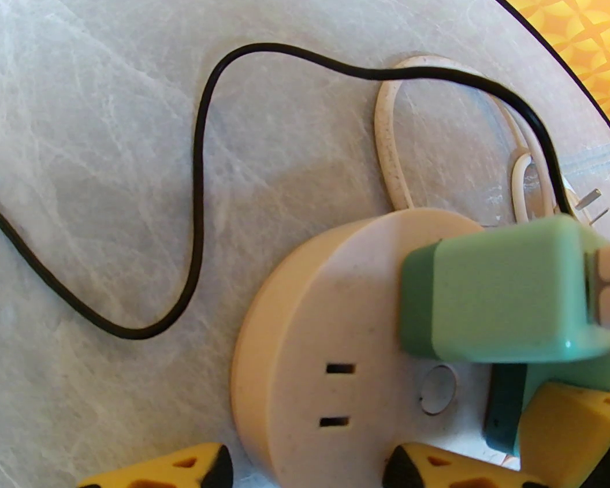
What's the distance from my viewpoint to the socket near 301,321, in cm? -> 7.9 centimeters
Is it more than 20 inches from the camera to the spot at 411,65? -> no
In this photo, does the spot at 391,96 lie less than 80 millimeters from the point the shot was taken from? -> no
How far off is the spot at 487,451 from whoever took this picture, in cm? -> 10.3 centimeters
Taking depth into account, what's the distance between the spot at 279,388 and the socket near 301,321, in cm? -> 1.5 centimeters
